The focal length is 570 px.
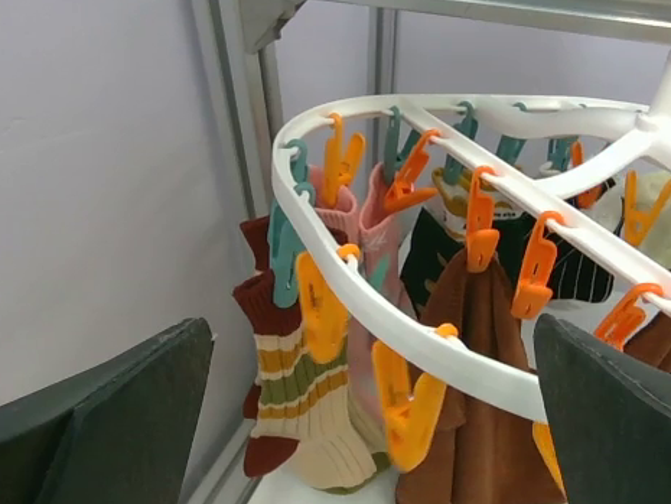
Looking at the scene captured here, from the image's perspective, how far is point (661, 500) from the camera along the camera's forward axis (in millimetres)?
81

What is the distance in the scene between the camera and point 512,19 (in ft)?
0.97

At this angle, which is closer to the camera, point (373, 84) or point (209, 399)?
point (209, 399)

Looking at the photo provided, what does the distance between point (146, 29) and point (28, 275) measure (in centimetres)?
16.7

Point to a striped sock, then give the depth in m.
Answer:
[295, 389], 0.390 m

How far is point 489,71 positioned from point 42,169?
1.695ft

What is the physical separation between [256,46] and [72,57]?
0.11 meters

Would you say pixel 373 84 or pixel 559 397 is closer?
pixel 559 397

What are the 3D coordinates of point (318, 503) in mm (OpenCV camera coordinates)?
(-17, 253, 565)

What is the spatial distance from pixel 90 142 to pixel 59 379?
158 mm

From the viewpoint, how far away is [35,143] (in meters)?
0.32

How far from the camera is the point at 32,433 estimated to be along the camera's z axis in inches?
3.01

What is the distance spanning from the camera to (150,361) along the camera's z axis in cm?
11.2

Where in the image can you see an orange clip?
[410, 409]

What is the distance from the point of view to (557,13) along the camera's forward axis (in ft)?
0.92

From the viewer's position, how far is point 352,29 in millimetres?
621

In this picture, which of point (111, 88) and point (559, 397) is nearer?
point (559, 397)

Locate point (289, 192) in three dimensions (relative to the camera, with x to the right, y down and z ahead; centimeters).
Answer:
(-2.2, -2.8, 27.2)

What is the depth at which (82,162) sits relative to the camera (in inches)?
13.73
